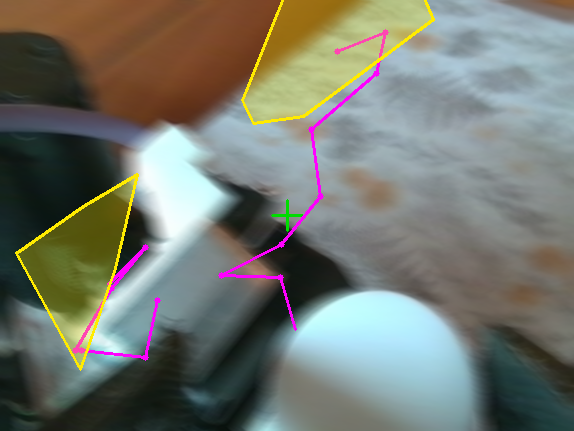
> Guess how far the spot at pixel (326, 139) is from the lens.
0.585 m.
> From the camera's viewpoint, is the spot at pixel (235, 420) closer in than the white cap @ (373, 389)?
No.
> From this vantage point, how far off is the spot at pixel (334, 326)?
0.093 m.
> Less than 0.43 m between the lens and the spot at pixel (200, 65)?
No.
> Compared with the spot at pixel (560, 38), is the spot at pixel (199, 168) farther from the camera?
No.
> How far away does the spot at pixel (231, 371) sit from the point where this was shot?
0.168 m.
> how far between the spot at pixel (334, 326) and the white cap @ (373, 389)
0.013 m.
